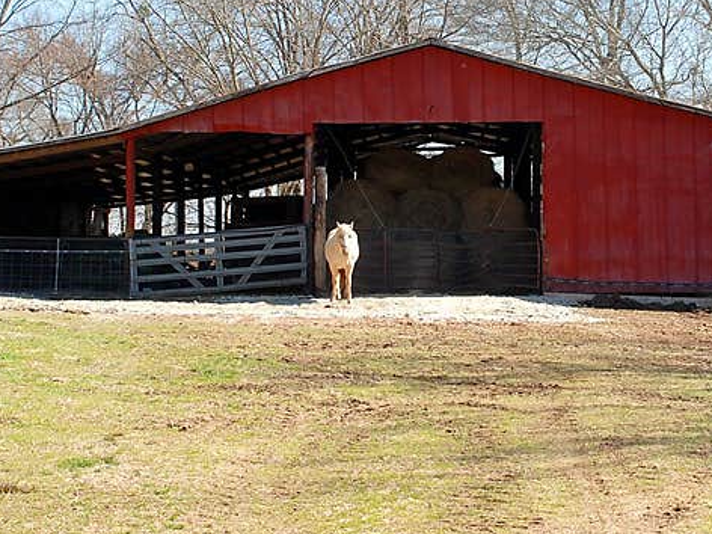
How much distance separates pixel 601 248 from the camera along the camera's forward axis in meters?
21.5

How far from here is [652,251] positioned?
21371 mm

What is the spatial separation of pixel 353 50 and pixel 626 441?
1528 inches

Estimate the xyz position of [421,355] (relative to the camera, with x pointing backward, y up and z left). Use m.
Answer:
(-13.46, -1.03, -0.77)

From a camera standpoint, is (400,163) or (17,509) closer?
(17,509)

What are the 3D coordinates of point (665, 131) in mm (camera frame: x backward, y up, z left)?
(-21308, 2557, -5888)

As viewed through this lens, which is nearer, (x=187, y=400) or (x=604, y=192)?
(x=187, y=400)

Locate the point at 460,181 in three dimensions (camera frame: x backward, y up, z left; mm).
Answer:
(-26628, 1989, -2446)

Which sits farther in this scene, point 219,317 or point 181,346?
point 219,317

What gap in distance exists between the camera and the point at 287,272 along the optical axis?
2263cm

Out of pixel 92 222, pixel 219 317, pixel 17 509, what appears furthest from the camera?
pixel 92 222

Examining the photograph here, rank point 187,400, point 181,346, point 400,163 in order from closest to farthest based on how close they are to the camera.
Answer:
point 187,400 < point 181,346 < point 400,163

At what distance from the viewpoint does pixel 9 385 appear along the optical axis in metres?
10.1

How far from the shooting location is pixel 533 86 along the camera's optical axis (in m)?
21.5

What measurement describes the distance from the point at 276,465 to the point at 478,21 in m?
38.2

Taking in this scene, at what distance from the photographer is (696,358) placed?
13.3m

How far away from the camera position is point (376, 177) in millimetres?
26558

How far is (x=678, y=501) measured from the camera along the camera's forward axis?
680 centimetres

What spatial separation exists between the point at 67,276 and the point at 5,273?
1.24 metres

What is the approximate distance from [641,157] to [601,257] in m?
2.05

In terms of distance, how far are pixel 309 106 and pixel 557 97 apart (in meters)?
4.71

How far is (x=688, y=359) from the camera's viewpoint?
519 inches

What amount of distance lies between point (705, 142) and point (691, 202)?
1177mm
